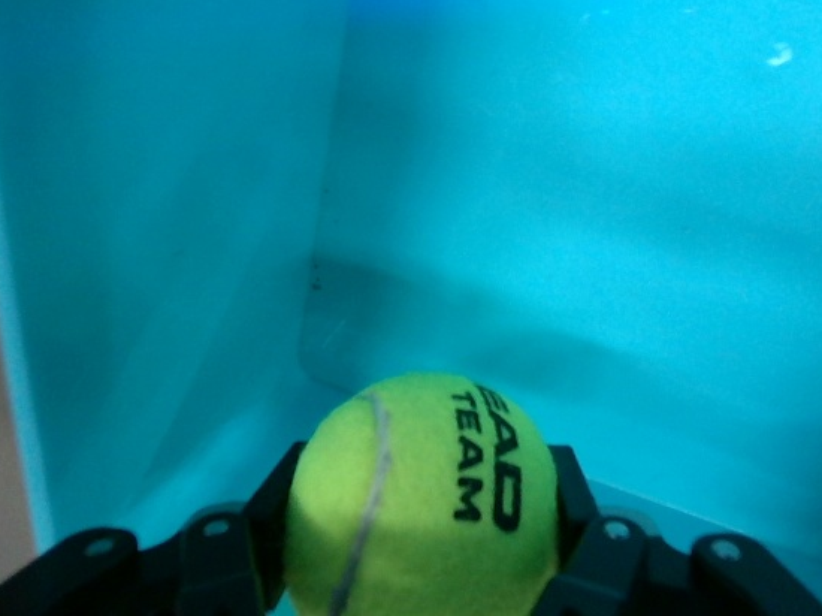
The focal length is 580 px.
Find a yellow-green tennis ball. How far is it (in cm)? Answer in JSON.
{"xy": [422, 504], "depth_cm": 11.1}
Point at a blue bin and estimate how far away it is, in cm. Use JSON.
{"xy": [601, 159], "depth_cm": 16.5}
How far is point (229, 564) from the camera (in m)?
0.10
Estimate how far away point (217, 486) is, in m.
0.17
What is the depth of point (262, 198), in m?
0.16
